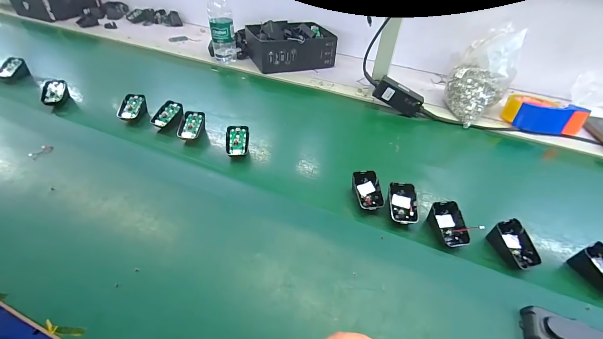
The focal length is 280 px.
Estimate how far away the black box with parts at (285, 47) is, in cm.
88.6
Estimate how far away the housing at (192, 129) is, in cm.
59.0
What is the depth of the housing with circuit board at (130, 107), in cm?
62.8
